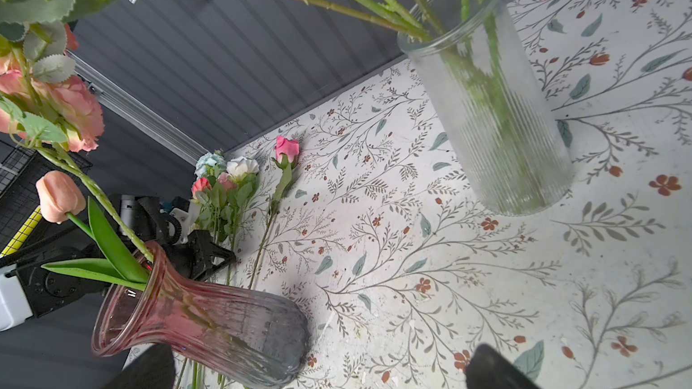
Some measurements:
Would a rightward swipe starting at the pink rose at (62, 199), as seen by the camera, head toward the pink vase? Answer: Yes
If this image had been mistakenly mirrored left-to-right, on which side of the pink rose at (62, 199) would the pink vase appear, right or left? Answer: Left
